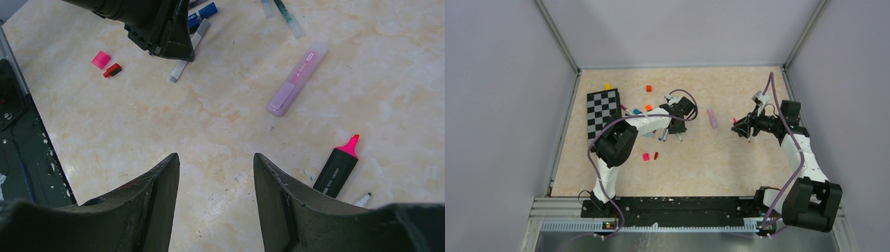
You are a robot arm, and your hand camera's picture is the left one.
Looking through the camera, the lilac highlighter located at column 296, row 79 is about thirty centimetres away.
